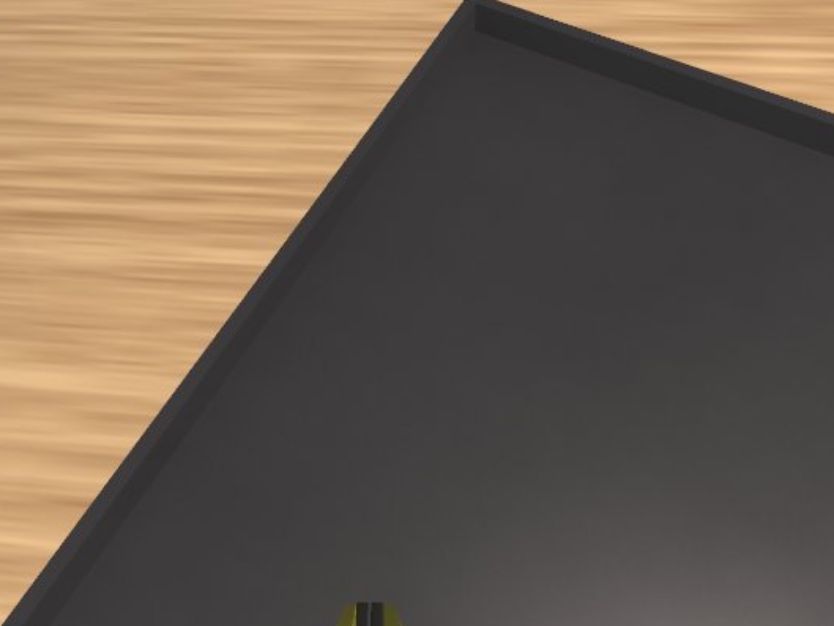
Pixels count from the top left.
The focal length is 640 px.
Operator: Which gripper-frame move puts the fingers right at the tray at (x=525, y=429), in m?
Robot: right by 0.034, up by 0.032, forward by 0.021
Operator: Tell me whether the jaws would still fall short of pixel (x=376, y=394) once pushed 0.04 m along their axis. Reply YES or NO.
Robot: NO.
Operator: In its own camera frame, must the tool tip rise or drop to point straight at pixel (x=235, y=448)?
Robot: up
Operator: Is pixel (x=235, y=448) located at the right of the gripper, in this picture? Reply YES or NO.
Robot: NO.
Operator: Lining up with pixel (x=376, y=394) — what's the left/right and up/down move for the gripper, in m?
Robot: right by 0.001, up by 0.038
